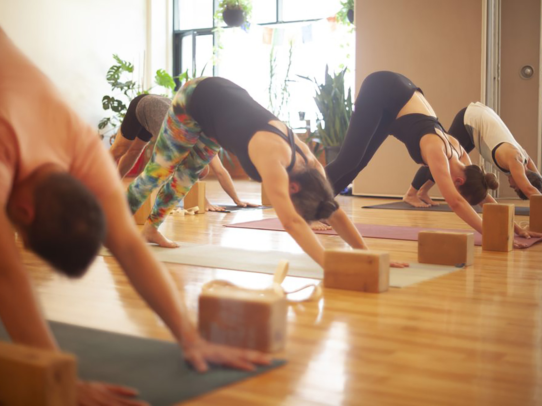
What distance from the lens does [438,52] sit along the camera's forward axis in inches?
244

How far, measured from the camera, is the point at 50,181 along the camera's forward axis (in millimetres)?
1134

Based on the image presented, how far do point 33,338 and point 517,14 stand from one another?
634 centimetres

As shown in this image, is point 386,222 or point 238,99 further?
point 386,222

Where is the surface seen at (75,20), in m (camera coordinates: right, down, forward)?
(-2.40, -2.25, 8.35)

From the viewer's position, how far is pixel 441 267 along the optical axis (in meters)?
2.75

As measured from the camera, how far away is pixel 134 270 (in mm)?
1298

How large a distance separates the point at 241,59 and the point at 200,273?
7.23 meters

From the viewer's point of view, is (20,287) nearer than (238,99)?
Yes

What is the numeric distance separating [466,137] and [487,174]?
156 centimetres

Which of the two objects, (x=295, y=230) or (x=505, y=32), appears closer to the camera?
(x=295, y=230)

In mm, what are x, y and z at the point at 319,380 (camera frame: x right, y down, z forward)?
(95, 350, 1344)

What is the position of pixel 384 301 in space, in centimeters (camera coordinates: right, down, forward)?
(35, 30, 211)

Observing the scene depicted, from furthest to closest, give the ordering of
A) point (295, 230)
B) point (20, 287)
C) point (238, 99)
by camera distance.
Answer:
point (238, 99), point (295, 230), point (20, 287)

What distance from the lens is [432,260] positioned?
287cm

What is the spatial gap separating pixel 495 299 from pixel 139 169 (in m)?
6.42

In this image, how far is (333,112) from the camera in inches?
270

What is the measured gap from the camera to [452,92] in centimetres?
617

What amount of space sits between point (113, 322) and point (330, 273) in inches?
32.3

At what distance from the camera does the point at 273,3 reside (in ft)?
30.1

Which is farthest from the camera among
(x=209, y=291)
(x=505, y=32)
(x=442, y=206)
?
(x=505, y=32)

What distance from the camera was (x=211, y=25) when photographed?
382 inches

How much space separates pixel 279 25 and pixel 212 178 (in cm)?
247
